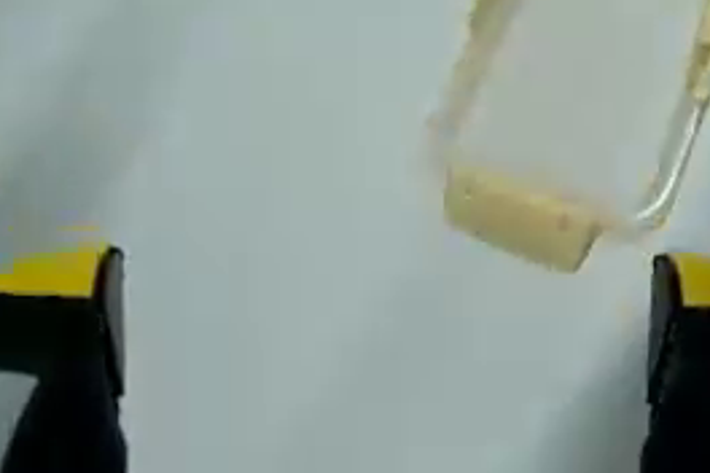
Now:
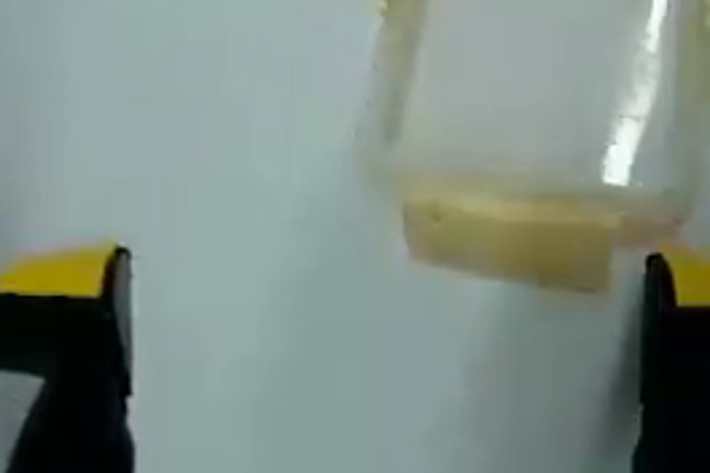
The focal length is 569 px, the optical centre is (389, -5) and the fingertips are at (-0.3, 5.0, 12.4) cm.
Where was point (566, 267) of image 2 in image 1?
[553, 244]
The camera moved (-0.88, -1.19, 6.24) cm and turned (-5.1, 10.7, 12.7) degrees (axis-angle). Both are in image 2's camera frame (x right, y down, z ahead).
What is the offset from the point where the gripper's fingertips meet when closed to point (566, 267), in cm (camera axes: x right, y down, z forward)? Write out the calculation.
Same point in image 1: (553, 244)
Lens distortion: noticeable, but triangulation still works here
Without the rotation = (553, 244) rotated by (5.1, -10.7, -12.7) degrees = (481, 150)
Shift in y = 150 − 267 = -117 px
Pixels from centre = 150 − (-5) = 155 px
Depth = (focal length × move down − pixels from centre × move ahead) / shift = (569 × (-1.19) − 155 × 6.24) / (-117) = (-677.11 − 967.2) / (-117) = -1644.31 / (-117) = 14.1 cm
Right of the camera ≈ 4.9 cm
Down from the camera ≈ 7.7 cm
Offset = (right, down, depth) − fingertips = (4.9, 7.7, 14.1) − (-0.3, 5.0, 12.4) = (5.2, 2.7, 1.7) cm
Is that point where the fingertips would close? no
